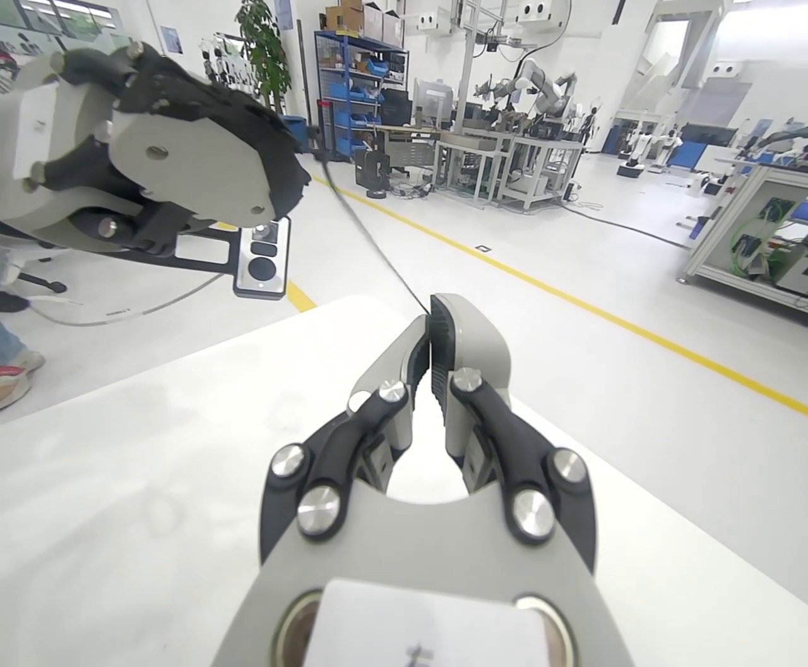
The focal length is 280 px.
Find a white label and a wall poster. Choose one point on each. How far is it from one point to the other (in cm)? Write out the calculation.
White label: at (435, 631), depth ≈ 4.1 cm
Wall poster: at (168, 38), depth ≈ 449.9 cm
Difference in the image plane ≈ 610.1 cm
Depth difference = 449.9 − 4.1 = 445.8 cm
Total distance = √(difference in the image plane² + depth difference²) = √(610.1² + 445.8²) = 755.6 cm
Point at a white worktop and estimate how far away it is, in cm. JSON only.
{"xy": [158, 441], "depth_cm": 31.6}
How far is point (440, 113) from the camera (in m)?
3.769
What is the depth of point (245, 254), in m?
0.204
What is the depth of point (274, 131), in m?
0.104
